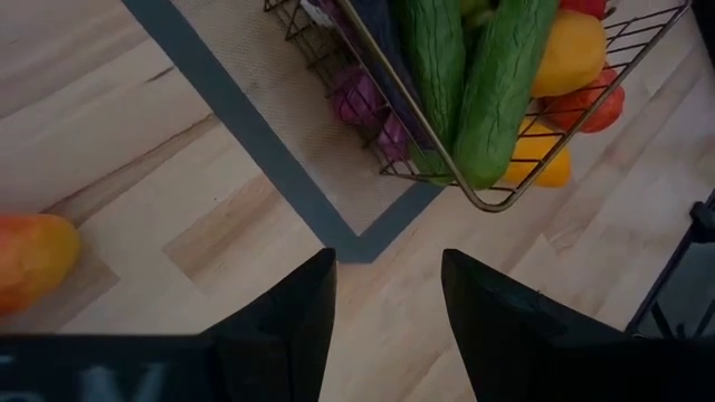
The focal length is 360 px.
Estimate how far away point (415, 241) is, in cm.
32.6
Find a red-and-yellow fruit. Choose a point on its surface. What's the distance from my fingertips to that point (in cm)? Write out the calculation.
Where the fingertips would meet: pixel (393, 268), depth ≈ 11.0 cm
Red-and-yellow fruit: pixel (34, 259), depth ≈ 18.2 cm
Forward = object depth − fingertip depth = 18.2 − 11.0 = 7.2 cm
Right of the fingertips ≈ -17.6 cm
Down from the fingertips ≈ 0.9 cm
Distance = √(forward² + right² + down²) = √(7.2² + (-17.6)² + 0.9²) = 19.0 cm
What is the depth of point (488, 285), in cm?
7.9
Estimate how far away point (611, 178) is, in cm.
44.4
